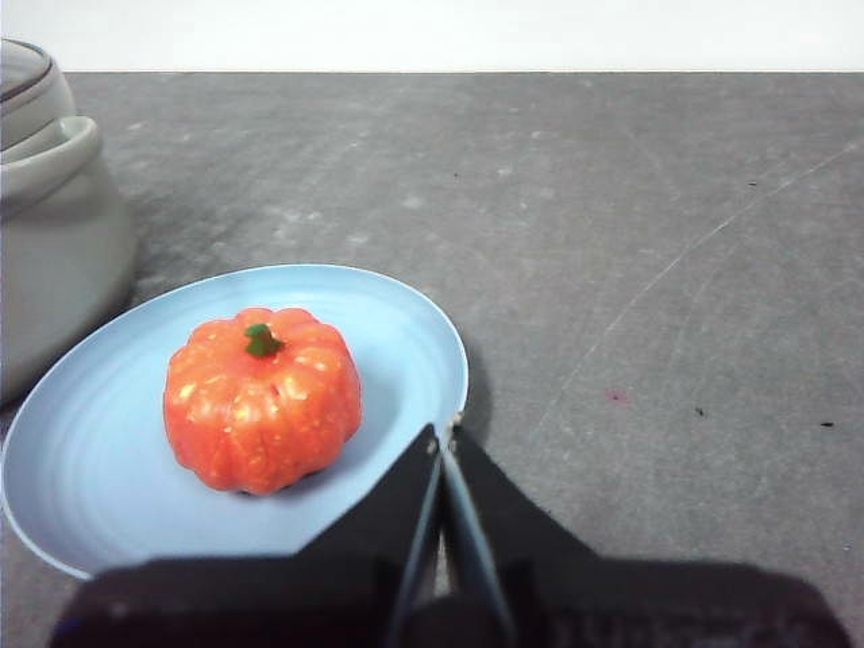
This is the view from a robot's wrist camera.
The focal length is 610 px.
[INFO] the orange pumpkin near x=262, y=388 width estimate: 3 inches
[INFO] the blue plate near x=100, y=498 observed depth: 10 inches
